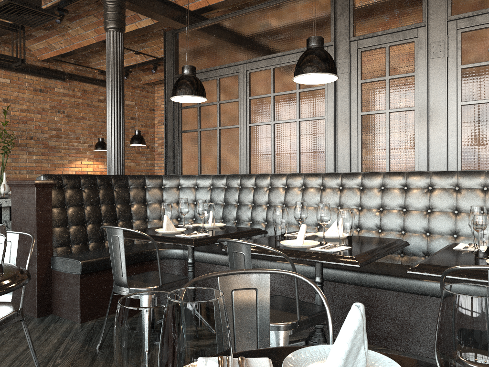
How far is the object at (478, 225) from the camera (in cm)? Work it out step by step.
Opposite edges: (478, 205), (478, 250)
Real span ~ 23.3 cm
Apparent span = 250 - 205 = 45 px
Focal length ~ 420 px
Depth = focal length * real span / apparent span = 420 * 23.3 / 45 = 217.5 cm
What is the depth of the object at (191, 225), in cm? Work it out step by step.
Opposite edges: (178, 226), (202, 224)
Real span ~ 20.7 cm
Apparent span = sqrt((202 - 178)**2 + (226 - 224)**2) = 24 px
Depth = focal length * real span / apparent span = 420 * 20.7 / 24 = 362.2 cm
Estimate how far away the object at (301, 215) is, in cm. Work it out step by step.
Opposite edges: (300, 201), (300, 226)
Real span ~ 16.7 cm
Apparent span = 226 - 201 = 25 px
Depth = focal length * real span / apparent span = 420 * 16.7 / 25 = 280.6 cm
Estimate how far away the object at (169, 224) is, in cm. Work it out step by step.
Opposite edges: (163, 215), (186, 230)
Real span ~ 19.8 cm
Apparent span = sqrt((186 - 163)**2 + (230 - 215)**2) = 27 px
Depth = focal length * real span / apparent span = 420 * 19.8 / 27 = 308.0 cm
